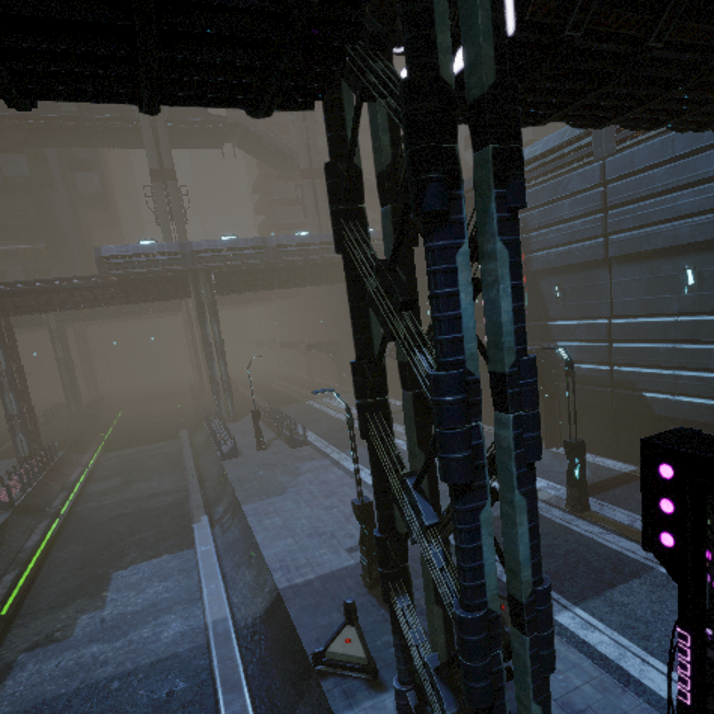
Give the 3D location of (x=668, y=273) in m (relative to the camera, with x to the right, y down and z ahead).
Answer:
(10.94, -2.88, 16.76)

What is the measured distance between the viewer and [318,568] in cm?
1422

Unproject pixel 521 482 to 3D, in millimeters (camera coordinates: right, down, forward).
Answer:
(2040, 1563, 5736)

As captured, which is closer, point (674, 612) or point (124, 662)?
point (674, 612)

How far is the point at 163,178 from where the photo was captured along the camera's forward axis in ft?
151

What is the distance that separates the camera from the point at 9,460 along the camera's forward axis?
36018 mm

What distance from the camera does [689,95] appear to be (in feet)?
25.2

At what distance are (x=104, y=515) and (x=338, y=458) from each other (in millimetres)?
12205

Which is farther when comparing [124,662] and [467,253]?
[124,662]

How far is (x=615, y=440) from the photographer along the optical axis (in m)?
19.6

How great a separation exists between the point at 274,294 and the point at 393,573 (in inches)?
2106

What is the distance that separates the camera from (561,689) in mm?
8463

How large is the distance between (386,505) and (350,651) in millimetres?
4290

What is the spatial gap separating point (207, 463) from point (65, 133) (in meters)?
34.6

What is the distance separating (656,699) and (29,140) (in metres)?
58.1

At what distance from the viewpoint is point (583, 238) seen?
19.8 m

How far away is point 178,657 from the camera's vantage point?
41.5 ft

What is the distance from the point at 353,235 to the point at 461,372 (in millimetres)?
3015

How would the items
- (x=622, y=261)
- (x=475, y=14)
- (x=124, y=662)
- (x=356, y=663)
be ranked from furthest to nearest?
(x=622, y=261)
(x=124, y=662)
(x=356, y=663)
(x=475, y=14)

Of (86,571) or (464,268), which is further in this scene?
(86,571)

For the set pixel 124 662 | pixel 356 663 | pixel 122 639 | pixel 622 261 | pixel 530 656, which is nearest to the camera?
pixel 530 656

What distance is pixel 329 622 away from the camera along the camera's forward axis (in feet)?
37.8

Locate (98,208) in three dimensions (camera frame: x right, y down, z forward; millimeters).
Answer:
(-32322, -18294, 64162)
